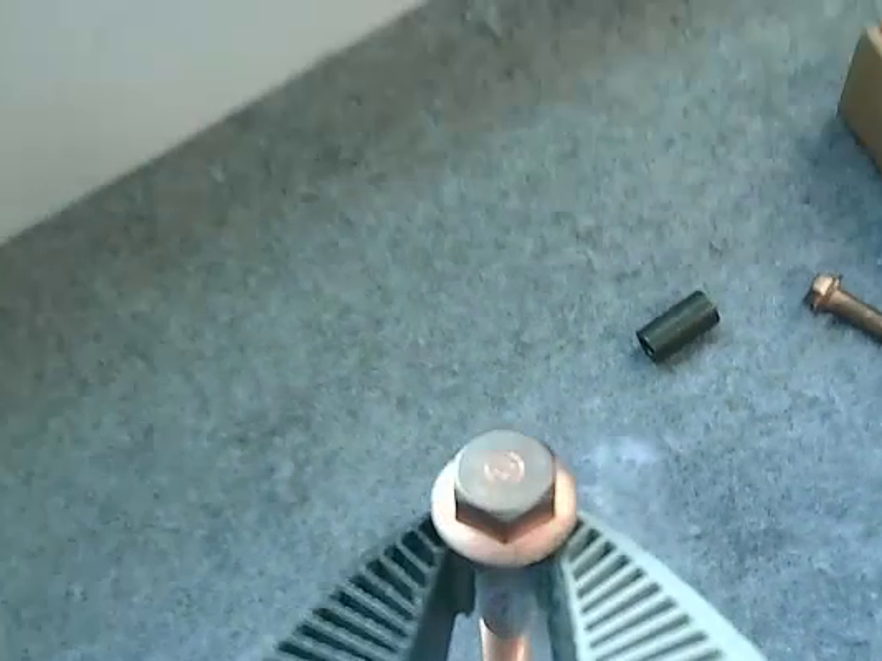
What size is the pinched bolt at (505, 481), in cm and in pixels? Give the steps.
Real size ≈ 1.7 cm
Edge pixels: (505, 430), (505, 539)
Apparent size = 539 − 430 = 109 px
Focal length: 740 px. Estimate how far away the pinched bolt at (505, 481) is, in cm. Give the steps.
Depth = focal length × real size / apparent size = 740 × 1.7 / 109 = 11.5 cm
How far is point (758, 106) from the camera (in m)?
0.357
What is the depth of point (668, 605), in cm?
10.0
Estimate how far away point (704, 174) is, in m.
0.355
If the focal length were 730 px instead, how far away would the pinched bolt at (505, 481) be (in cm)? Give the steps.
Depth = focal length × real size / apparent size = 730 × 1.7 / 109 = 11.4 cm
